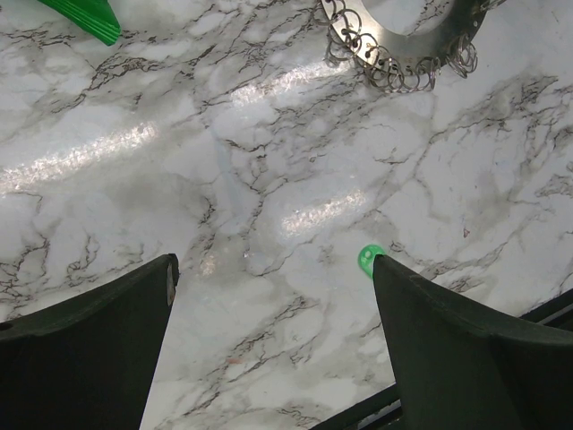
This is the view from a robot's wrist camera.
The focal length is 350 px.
remaining gripper advance to the green packet seen at [94, 15] ... 123 millimeters
sideways alignment to the green packet seen at [94, 15] ... left 99 millimeters
